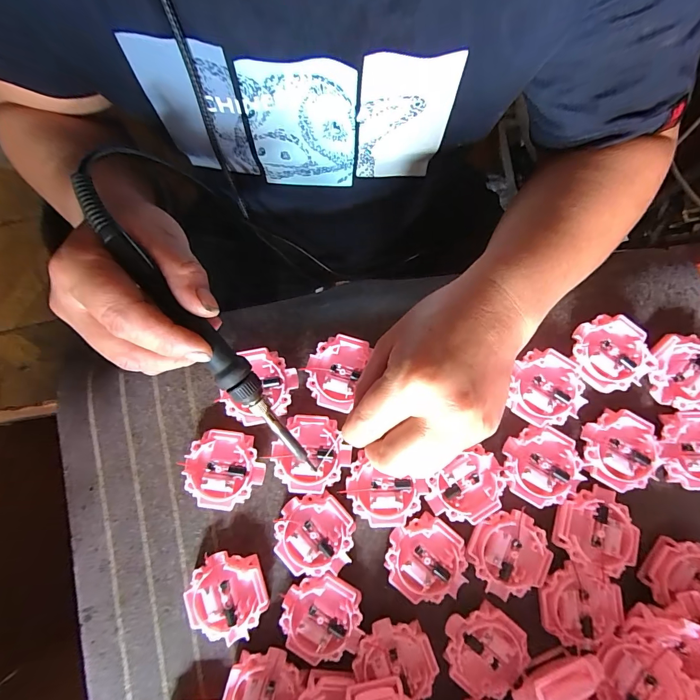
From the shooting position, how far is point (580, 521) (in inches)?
9.82

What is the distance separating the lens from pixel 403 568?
0.244 m

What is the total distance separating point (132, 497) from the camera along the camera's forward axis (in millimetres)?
266

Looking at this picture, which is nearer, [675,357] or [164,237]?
[164,237]

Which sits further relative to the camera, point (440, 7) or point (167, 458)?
point (167, 458)

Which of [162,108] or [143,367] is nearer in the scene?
[143,367]

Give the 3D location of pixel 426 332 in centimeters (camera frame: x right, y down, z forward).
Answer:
(4.1, -0.9, 19.8)

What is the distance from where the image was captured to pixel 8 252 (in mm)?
1035

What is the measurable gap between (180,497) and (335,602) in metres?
0.132

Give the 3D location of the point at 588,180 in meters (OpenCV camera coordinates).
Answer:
(0.165, -0.117, 0.253)

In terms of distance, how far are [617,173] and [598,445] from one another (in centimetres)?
18.8

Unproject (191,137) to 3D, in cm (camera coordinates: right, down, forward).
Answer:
(-12.2, -16.4, 28.3)

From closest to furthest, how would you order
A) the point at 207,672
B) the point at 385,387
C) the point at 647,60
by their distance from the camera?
the point at 385,387 → the point at 647,60 → the point at 207,672

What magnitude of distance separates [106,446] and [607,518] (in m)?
0.356

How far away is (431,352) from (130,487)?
9.42 inches

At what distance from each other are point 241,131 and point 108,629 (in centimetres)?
36.9

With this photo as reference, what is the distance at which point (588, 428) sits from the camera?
262 mm

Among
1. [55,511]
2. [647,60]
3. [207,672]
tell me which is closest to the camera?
[647,60]

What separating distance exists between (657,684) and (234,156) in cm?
45.4

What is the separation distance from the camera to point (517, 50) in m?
0.216

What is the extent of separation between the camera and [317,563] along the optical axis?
247 millimetres

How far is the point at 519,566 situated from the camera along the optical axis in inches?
9.76

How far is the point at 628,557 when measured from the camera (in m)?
0.241
